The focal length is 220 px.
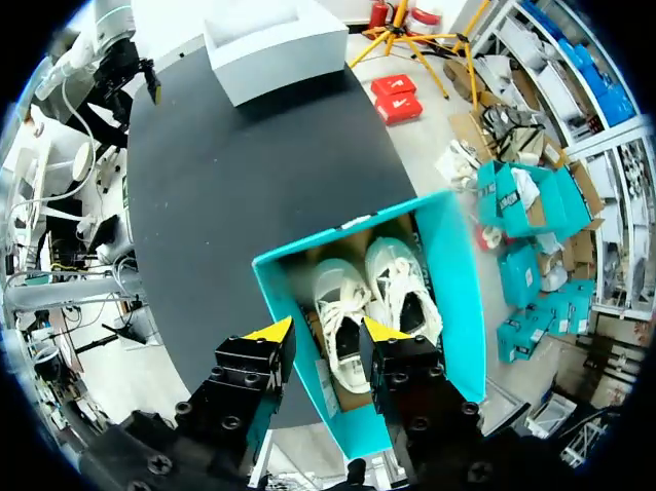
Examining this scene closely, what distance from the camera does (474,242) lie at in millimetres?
1220

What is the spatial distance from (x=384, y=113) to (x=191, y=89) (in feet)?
3.66

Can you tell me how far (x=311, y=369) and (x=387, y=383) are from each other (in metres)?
0.30

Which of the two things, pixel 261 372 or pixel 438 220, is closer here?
pixel 261 372

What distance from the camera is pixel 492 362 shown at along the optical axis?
1.21m

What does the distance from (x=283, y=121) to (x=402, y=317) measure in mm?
459

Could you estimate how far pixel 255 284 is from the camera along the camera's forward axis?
0.41 m

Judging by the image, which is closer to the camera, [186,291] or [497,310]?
[186,291]

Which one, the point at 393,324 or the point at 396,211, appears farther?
the point at 393,324

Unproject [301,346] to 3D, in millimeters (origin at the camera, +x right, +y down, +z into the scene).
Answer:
(-43, 166, 327)

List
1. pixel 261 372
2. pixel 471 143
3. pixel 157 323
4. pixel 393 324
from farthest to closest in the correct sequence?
pixel 471 143
pixel 157 323
pixel 393 324
pixel 261 372

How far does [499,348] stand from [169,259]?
208.4 cm

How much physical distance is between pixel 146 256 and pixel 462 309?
684 mm

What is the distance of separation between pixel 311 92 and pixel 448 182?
3.719 ft

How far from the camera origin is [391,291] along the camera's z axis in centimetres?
33.6

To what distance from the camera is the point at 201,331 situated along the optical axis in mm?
398

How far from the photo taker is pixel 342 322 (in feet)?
1.09

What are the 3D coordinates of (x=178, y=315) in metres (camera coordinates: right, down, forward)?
(-0.346, 0.164, 0.397)

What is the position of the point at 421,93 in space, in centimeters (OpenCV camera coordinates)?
(69.0, -112.4, 121.2)

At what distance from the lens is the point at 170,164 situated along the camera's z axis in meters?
0.40

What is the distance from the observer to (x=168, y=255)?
0.40m

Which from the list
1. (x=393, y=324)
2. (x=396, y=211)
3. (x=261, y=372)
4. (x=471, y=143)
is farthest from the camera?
(x=471, y=143)

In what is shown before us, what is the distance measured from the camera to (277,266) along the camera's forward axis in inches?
14.97
